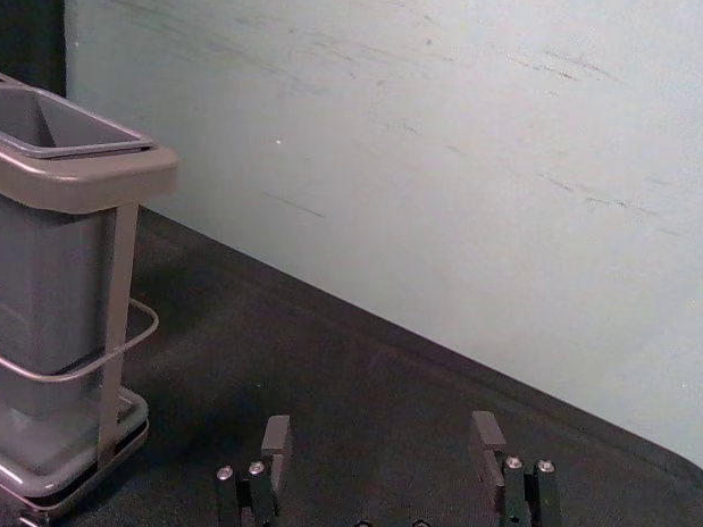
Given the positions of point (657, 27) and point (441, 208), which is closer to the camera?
point (657, 27)

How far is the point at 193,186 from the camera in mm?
783

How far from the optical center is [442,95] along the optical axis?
610 millimetres

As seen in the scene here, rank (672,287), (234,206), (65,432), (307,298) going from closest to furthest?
1. (65,432)
2. (307,298)
3. (672,287)
4. (234,206)

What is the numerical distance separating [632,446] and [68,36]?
3.209 ft

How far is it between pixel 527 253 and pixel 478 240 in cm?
7.2

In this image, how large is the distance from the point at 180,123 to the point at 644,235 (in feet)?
2.376

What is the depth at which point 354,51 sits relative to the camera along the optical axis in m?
0.624

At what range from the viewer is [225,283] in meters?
0.395

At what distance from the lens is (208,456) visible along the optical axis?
0.250 m

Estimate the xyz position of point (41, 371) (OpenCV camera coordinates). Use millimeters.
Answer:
(-121, 42, 173)

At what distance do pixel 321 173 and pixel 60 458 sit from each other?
21.96 inches

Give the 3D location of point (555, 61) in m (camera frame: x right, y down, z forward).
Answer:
(0.256, -0.253, 0.556)

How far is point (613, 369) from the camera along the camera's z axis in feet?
2.189

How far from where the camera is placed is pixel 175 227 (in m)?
0.448

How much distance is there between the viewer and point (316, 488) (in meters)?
0.254

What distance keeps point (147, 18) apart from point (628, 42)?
2.257ft

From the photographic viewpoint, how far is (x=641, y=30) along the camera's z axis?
20.47 inches

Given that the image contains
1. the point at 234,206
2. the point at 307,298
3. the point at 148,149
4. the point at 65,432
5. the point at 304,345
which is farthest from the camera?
the point at 234,206

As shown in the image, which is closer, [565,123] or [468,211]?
[565,123]

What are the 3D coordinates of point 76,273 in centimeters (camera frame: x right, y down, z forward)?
(-10.0, 0.3, 16.1)

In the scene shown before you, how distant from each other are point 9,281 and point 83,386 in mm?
58

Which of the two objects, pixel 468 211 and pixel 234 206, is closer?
pixel 468 211
